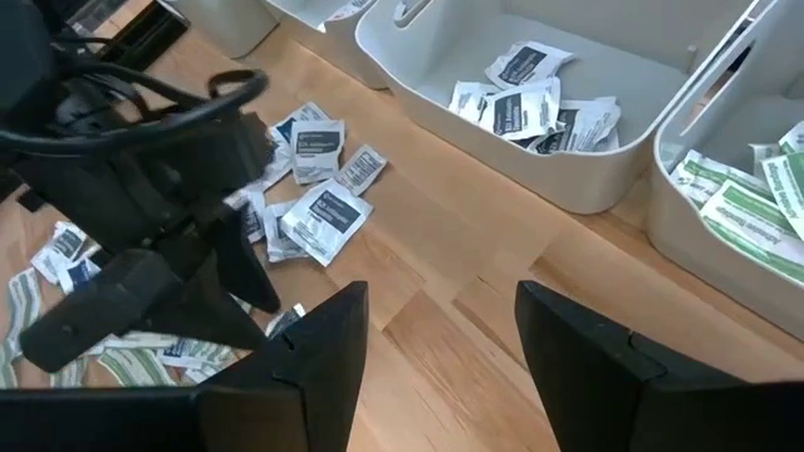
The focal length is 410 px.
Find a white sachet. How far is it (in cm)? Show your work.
Pixel: (328, 215)
Edge pixels: (301, 245), (348, 190)
Span in the image = √((348 - 301)² + (245 - 190)²) = 72 px
Physical span ≈ 5.5 cm
Distance = focal length × physical span / span in the image = 410 × 5.5 / 72 = 31.3 cm
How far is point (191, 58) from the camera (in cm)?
47.1
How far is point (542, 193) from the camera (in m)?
0.257
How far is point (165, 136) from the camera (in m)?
0.173
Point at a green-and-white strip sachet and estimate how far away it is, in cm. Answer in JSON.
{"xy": [741, 215], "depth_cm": 19.4}
